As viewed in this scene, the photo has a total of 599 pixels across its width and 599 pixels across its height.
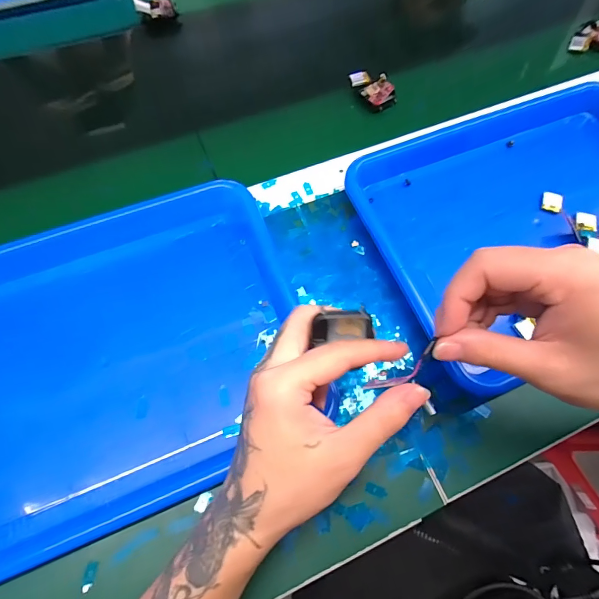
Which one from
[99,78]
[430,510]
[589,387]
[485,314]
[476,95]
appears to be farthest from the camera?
[476,95]

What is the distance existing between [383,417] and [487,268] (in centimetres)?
9.1

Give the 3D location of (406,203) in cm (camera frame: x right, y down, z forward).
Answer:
(11.0, -9.7, 37.4)

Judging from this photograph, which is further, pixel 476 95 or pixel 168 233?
pixel 476 95

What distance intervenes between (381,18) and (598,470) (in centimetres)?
145.8

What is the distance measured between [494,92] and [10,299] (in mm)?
1389

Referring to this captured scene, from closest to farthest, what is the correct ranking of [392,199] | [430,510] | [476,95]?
[430,510] → [392,199] → [476,95]

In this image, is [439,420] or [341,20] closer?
[439,420]

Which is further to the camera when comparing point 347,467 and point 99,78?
point 99,78

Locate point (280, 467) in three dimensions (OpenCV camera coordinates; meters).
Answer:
(-0.009, 0.086, 0.183)

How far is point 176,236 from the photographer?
379 mm

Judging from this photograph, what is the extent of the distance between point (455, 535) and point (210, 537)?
0.33m

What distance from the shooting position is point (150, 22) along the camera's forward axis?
1.649 feet

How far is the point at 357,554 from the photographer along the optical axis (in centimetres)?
26.1

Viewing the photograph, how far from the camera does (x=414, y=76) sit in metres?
1.27

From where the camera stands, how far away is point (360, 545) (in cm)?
26.2

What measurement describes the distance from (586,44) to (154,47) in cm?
157.3

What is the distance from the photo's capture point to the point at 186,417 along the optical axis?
30.0 centimetres

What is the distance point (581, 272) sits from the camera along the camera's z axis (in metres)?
0.15

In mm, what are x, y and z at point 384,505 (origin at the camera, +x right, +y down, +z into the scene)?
(66, 161, 272)

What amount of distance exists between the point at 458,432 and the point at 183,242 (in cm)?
31.0

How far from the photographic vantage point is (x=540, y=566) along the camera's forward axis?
0.37m

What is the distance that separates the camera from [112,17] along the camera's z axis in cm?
59.3
